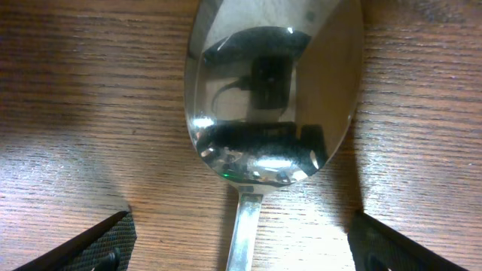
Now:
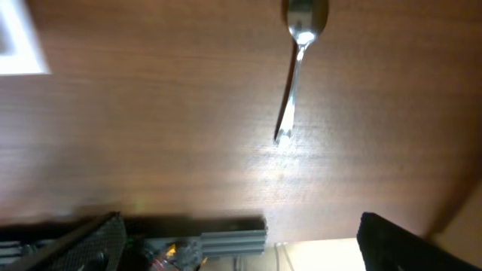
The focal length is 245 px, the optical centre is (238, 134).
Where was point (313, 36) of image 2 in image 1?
out of view
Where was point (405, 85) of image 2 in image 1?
out of view
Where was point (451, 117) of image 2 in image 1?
out of view
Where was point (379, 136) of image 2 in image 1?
out of view
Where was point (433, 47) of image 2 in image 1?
out of view
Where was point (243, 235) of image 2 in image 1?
out of view
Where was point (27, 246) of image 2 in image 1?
out of view
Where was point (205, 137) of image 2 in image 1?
out of view
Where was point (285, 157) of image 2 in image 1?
out of view
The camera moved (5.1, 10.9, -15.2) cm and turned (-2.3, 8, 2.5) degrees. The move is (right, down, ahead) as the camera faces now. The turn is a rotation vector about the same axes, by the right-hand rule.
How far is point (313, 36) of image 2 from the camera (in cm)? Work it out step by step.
In image 1: out of view, so can't triangulate
Depth ≈ 24.5 cm
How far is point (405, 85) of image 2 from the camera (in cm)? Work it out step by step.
In image 1: out of view, so can't triangulate
Depth ≈ 29.4 cm
